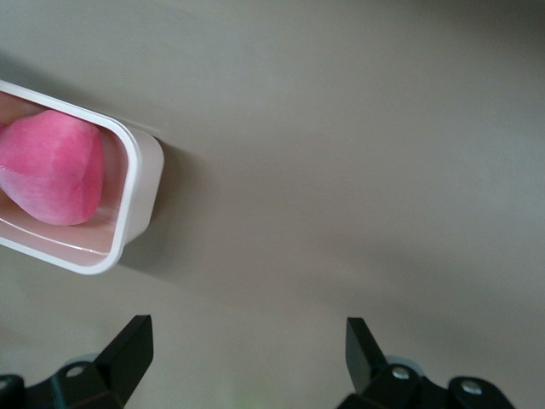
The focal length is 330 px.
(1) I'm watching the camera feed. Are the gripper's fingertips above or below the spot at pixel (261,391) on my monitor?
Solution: above
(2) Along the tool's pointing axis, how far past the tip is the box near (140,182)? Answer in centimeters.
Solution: 33.2 cm
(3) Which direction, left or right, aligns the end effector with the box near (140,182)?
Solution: left
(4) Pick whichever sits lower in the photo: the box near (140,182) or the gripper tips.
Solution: the gripper tips
